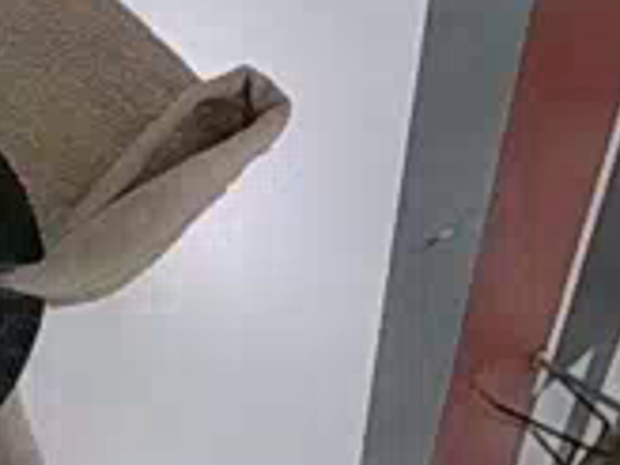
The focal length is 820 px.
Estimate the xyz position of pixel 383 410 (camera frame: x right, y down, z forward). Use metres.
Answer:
(0.259, 0.626, 2.843)

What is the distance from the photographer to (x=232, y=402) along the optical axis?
629 millimetres

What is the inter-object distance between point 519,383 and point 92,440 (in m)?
3.31

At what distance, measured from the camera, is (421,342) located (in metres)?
2.81

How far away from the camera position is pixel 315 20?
51.8cm

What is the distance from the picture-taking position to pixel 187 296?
53.9cm

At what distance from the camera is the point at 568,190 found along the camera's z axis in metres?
3.14

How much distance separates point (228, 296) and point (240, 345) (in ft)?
0.17

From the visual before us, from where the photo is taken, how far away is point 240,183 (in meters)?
0.53

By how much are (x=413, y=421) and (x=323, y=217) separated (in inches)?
101.53

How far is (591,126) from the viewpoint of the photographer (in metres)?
3.03

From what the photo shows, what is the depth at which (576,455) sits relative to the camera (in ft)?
14.74

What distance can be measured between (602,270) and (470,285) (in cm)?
117.1

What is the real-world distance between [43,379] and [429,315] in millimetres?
2366

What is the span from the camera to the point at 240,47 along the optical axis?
1.580 ft

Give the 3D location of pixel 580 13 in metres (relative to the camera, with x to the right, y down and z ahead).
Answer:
(0.853, -0.689, 2.611)

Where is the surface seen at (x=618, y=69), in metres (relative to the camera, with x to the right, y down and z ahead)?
(1.114, -0.584, 2.978)
